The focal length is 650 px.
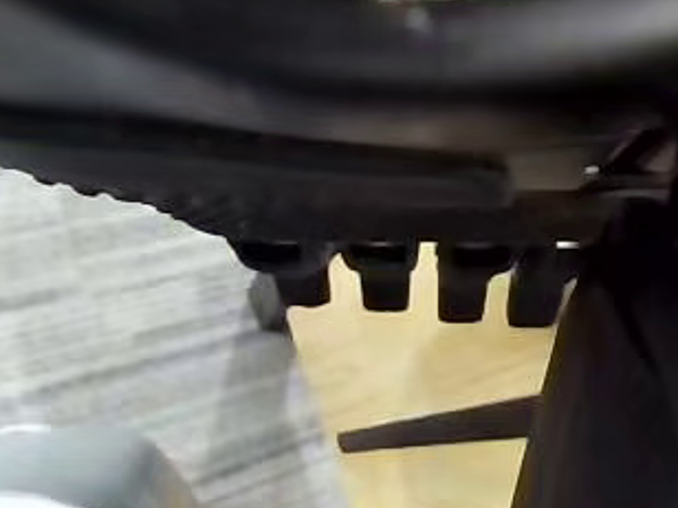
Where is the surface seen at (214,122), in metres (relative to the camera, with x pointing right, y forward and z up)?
(-0.010, 0.057, 0.010)

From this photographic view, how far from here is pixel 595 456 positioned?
2.18 inches

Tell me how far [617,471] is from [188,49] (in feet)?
0.16

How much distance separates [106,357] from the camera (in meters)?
0.70

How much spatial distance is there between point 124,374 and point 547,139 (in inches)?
27.61

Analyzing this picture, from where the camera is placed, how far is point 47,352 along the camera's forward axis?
0.69 m

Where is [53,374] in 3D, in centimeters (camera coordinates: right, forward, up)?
(-28.1, 68.7, -12.4)

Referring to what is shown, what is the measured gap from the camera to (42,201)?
2.374 feet

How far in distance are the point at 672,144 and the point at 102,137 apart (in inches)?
1.92

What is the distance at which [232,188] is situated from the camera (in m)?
0.07

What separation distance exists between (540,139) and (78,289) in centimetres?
71.4

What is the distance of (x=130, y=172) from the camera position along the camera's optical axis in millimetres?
67

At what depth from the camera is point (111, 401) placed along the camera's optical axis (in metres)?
0.69

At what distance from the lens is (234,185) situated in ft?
0.22

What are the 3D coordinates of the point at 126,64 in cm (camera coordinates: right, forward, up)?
(-1.5, 5.4, 1.3)

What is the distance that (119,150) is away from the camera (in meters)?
0.06

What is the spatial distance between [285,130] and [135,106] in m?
0.01
